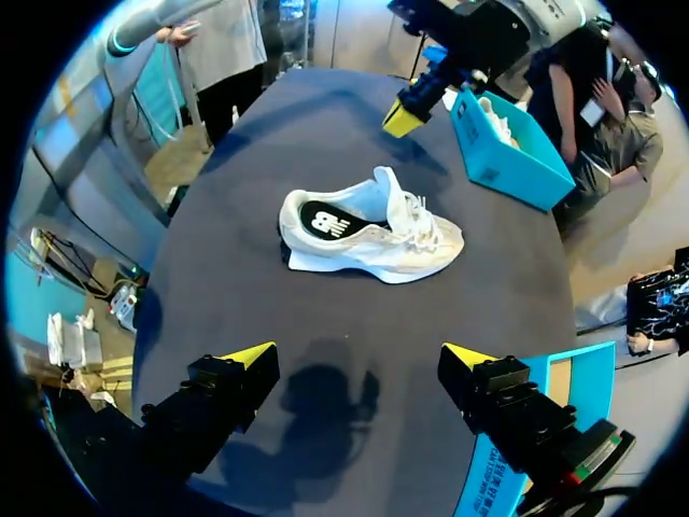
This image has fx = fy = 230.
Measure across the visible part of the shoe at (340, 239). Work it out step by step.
True size ≈ 21.5 cm
Opposite edges: (290, 254), (431, 213)
Size in the image = √((431 - 290)² + (254 - 213)²) = 147 px
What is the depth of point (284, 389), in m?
0.278
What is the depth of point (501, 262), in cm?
40.1
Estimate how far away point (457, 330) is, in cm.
33.9
